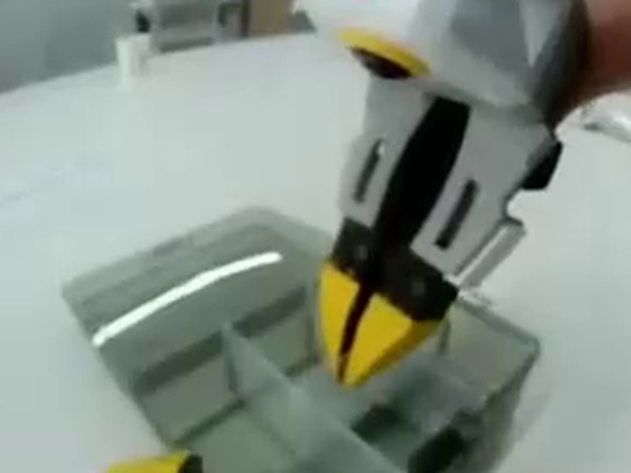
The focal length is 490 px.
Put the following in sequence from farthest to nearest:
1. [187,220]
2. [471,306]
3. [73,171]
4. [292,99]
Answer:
[292,99] → [73,171] → [187,220] → [471,306]

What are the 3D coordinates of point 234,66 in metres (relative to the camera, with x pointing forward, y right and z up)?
(0.978, -0.180, 0.346)

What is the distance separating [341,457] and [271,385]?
45 mm

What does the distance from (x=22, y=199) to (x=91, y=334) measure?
0.297 meters

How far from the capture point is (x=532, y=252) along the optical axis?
1.238 feet

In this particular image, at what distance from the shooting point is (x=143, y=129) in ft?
2.086

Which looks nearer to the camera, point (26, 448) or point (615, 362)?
point (26, 448)

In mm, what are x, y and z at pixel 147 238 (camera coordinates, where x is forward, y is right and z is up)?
(396, -141, -1)

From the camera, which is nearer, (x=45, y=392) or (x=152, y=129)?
(x=45, y=392)

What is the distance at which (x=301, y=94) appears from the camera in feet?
2.538

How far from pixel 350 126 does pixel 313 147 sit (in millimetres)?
92

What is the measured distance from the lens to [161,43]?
275.3 cm

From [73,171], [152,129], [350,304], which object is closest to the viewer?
[350,304]

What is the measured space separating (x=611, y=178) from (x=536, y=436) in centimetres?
42.4

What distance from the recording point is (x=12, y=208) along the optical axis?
0.448 m

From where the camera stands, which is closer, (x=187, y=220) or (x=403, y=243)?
(x=403, y=243)

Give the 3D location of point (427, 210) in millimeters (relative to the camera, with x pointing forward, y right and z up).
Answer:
(199, 45, 11)

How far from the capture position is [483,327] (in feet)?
0.783

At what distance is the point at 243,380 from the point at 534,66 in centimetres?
19.1

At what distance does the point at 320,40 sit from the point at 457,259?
1256 mm

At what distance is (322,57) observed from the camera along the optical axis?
1.070 meters

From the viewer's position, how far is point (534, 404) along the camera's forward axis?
0.245m

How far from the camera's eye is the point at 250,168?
1.691 feet
